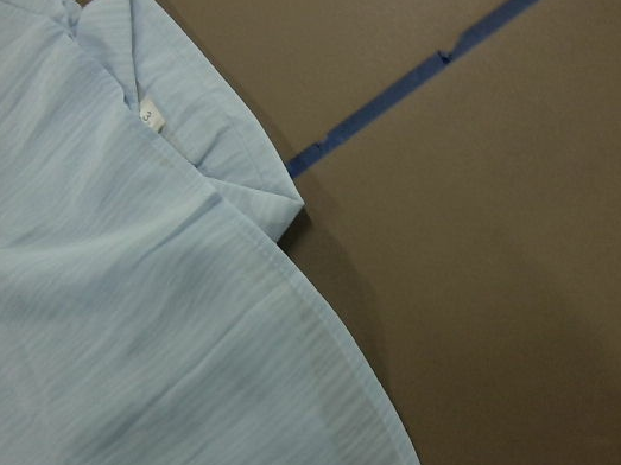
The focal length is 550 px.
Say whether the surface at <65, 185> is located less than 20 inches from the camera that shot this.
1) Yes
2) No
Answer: 1
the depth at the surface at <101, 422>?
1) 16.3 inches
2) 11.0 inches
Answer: 2
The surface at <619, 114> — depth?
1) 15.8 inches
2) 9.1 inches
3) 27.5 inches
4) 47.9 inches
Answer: 2
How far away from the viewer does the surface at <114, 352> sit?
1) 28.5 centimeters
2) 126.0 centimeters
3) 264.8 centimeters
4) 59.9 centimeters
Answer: 1
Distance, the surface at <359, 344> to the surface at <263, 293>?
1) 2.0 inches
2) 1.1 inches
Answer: 1
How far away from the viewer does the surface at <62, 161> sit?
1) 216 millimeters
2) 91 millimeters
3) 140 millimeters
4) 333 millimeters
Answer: 4
